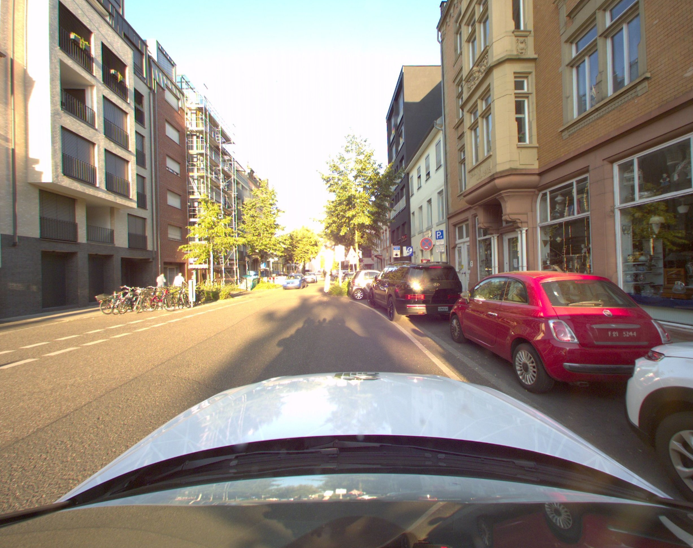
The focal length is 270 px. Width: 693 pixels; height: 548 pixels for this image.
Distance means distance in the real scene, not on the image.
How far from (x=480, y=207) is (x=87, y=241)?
19.8 metres

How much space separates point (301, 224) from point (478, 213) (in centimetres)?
6652

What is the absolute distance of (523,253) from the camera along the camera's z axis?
9.12 metres

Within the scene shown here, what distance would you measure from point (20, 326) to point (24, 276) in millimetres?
3592

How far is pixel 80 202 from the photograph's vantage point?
14794 mm

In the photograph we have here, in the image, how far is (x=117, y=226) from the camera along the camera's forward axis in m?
17.2

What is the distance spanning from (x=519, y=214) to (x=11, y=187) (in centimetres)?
2001

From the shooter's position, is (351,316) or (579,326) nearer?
(579,326)

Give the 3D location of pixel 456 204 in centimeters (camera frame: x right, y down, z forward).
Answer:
(607, -373, 1472)

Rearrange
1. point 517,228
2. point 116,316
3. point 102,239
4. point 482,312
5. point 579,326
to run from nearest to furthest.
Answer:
point 579,326 < point 482,312 < point 517,228 < point 116,316 < point 102,239

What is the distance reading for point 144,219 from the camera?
64.9 feet

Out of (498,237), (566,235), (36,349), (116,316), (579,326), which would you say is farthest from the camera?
(566,235)

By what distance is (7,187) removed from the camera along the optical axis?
1160 centimetres

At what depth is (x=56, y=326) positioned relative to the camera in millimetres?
9581

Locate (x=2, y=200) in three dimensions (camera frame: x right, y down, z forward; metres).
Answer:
(-13.89, -2.95, 11.43)

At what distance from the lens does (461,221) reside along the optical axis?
14444mm

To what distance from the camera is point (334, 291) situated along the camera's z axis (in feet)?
58.5

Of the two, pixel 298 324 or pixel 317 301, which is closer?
pixel 298 324

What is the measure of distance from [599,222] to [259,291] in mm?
22826

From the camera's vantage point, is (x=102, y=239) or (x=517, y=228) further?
(x=102, y=239)

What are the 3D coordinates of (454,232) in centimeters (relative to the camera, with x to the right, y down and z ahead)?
(627, -234, 1551)

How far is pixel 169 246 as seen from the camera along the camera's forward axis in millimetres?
22362

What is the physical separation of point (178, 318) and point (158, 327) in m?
1.65
